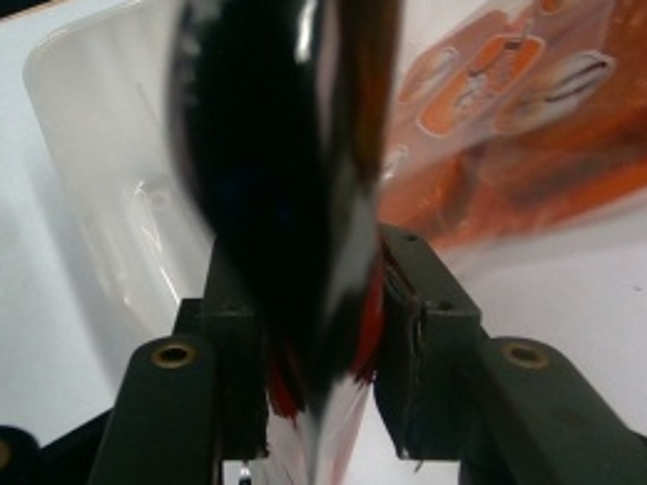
Compared with the bin located at (x=118, y=190), is the packet located at (x=541, y=115) farther from the camera? True or false?
False.
Does the spot at (x=36, y=38) fall at a range of less than 0.2 m from the camera? True or false?
False.
Quick one: depth of the spot at (x=46, y=322)? Answer in m. Leave out the unit.
0.234
Depth estimate for the spot at (x=421, y=93), please. Answer in m. Leave out the unit.
0.257
